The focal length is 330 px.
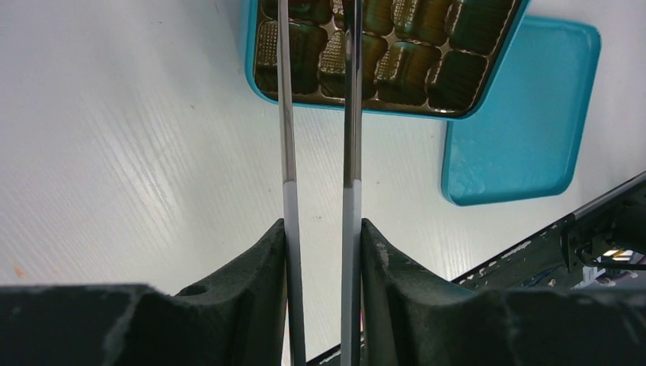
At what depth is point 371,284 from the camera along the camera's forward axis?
99 mm

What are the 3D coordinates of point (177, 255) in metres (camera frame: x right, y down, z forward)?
(-0.120, 0.057, 0.262)

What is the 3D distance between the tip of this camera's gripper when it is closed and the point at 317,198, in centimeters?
14.3

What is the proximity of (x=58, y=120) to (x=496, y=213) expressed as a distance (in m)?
0.410

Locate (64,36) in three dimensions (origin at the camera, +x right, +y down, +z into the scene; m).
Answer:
(-0.166, -0.092, 0.205)

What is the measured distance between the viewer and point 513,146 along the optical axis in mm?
354

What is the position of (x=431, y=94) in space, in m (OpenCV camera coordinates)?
(0.075, -0.066, 0.239)

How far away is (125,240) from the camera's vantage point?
246mm

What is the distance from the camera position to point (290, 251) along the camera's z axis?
5.01 inches

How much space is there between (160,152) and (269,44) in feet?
0.367

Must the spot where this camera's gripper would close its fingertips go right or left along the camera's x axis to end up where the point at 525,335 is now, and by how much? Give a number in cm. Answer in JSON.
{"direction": "right", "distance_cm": 2.1}

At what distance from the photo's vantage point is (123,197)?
0.781 feet

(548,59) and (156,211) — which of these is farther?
(548,59)

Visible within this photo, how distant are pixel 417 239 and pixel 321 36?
8.85 inches

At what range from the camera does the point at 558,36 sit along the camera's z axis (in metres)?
0.339

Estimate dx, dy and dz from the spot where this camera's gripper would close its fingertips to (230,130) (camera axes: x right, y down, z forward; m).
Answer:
(-0.073, -0.060, 0.104)

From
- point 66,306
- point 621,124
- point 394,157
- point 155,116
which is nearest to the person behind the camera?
point 66,306

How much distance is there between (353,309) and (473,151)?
0.272 meters

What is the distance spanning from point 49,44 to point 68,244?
13.4 centimetres

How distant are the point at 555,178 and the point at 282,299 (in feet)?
1.328

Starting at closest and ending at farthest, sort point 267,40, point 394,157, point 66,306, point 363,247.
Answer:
point 66,306, point 363,247, point 267,40, point 394,157

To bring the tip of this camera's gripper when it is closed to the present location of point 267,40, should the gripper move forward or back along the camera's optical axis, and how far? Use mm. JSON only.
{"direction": "forward", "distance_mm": 58}

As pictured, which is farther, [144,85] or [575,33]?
[575,33]

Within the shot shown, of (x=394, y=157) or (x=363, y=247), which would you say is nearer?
(x=363, y=247)

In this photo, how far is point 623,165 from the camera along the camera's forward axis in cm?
43.6

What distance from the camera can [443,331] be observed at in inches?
1.83

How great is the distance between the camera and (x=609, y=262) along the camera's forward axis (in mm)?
467
